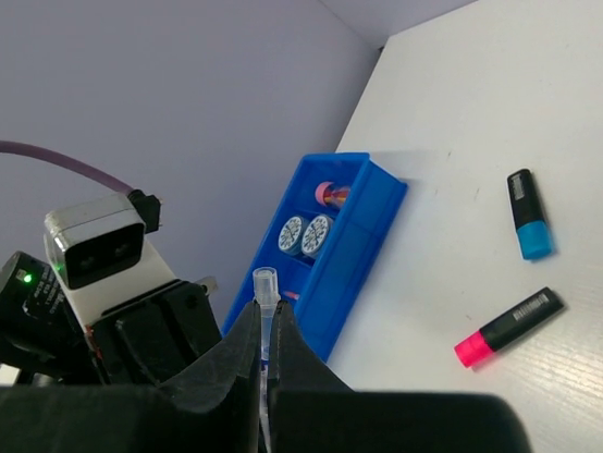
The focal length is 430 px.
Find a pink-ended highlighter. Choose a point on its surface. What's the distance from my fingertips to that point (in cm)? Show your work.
Where the fingertips would meet: at (269, 313), depth ≈ 14.9 cm
Pink-ended highlighter: at (536, 309), depth ≈ 37.7 cm
Ahead = object depth - fingertip depth = 37.7 - 14.9 = 22.8 cm
Right of the fingertips ≈ 22.8 cm
Down from the fingertips ≈ 2.7 cm
Straight-line distance = √(ahead² + right² + down²) = √(22.8² + 22.8² + 2.7²) = 32.4 cm
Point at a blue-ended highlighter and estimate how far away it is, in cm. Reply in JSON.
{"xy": [536, 244], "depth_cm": 39.9}
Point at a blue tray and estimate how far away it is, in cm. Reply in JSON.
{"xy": [328, 282], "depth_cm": 58.0}
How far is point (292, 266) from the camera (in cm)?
75.8
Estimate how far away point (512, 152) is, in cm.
48.1
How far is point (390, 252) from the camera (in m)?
0.587
